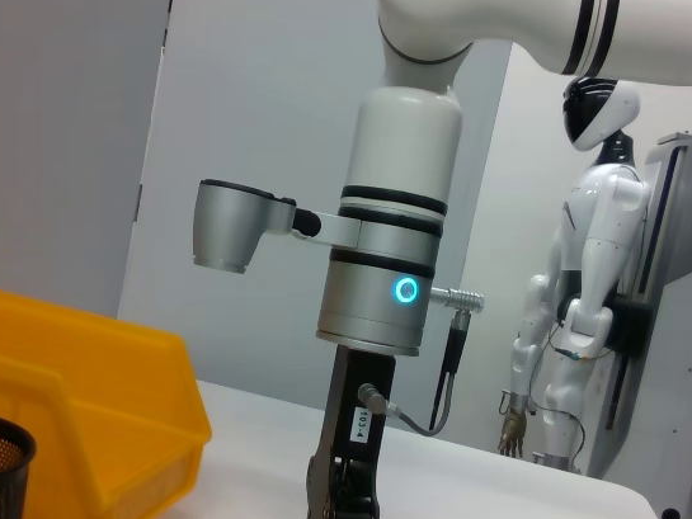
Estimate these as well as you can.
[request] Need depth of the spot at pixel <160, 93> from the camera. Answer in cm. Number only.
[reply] 87.3
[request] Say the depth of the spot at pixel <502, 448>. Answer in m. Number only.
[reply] 2.414
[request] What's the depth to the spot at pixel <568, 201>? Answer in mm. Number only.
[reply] 2041
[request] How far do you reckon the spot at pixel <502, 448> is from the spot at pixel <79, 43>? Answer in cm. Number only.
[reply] 201.9
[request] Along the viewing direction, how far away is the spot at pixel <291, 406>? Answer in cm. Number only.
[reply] 82.7
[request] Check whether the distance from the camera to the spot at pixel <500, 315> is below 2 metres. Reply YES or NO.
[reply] NO
